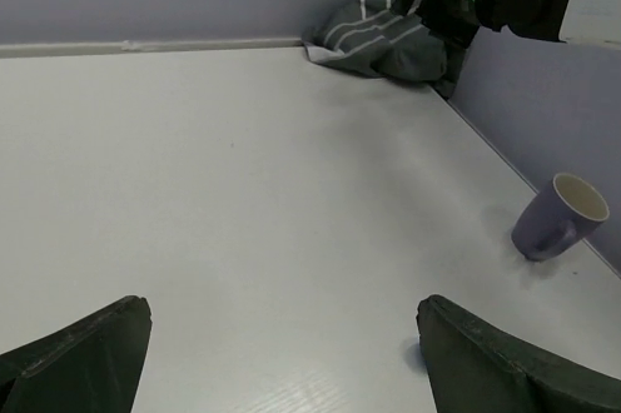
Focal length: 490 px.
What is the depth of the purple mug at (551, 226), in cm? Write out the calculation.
True span ≈ 12.4 cm
Endpoints: (523, 255), (591, 187)
Span in the image = √((591 − 523)² + (255 − 187)²) = 96 px
Depth = focal length × true span ÷ span in the image = 490 × 12.4 ÷ 96 = 63.3 cm
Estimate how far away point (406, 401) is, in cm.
46.5
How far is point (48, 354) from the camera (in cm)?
9.5
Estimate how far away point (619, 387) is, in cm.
7.8
